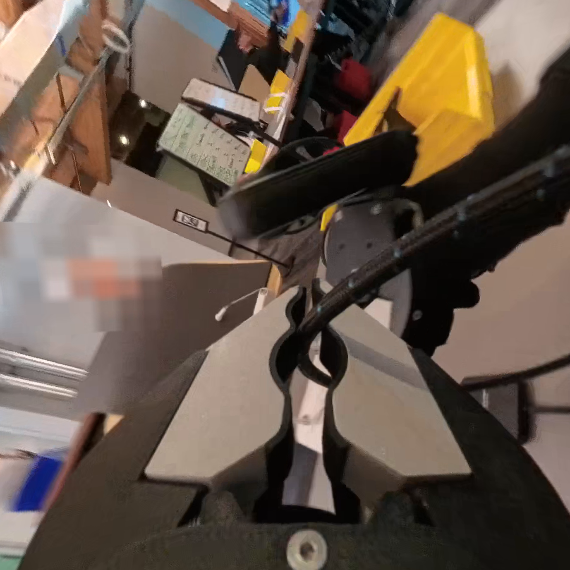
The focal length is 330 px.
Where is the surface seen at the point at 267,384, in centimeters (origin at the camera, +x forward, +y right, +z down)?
(8.2, -0.4, 2.6)

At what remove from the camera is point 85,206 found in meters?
4.74

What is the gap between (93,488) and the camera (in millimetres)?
60

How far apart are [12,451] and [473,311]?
5.803 ft

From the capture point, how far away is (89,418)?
1438 mm

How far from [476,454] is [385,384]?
0.03 meters

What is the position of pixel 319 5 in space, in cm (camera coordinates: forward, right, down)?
(288.7, 30.0, -215.9)

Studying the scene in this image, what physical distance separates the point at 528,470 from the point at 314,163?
15.4 centimetres

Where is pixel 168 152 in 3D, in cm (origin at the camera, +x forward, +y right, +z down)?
(135.9, -42.5, -48.1)

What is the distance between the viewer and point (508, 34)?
507 mm

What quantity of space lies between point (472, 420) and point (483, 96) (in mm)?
497

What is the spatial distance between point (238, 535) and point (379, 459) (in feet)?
0.10

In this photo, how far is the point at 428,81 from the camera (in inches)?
22.40

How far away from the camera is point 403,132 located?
19.6 centimetres

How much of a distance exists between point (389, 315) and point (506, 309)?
0.22 meters

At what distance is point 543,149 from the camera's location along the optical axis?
0.17m

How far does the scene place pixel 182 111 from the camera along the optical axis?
56.52 inches

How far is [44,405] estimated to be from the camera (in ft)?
12.34
